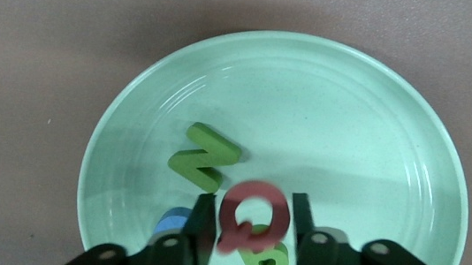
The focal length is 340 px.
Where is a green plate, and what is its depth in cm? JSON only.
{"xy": [327, 124], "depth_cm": 18.0}
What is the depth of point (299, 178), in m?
0.188
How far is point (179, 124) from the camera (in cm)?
18.4
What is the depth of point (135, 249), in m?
0.194
